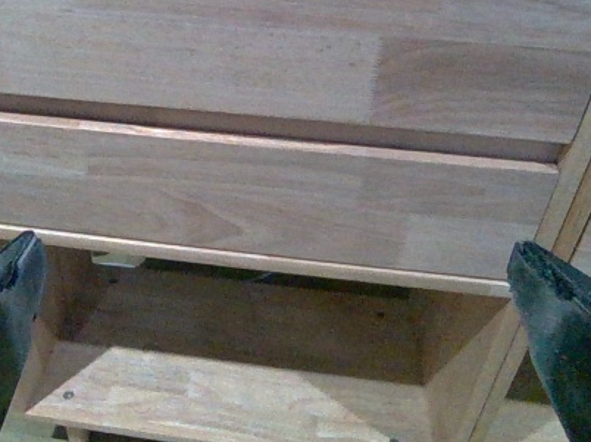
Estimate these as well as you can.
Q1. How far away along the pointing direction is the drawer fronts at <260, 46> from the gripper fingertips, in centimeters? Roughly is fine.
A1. 35

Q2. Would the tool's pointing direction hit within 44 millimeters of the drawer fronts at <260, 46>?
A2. No

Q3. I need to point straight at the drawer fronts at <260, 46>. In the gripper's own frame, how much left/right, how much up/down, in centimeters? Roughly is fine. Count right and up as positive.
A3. (2, -10)

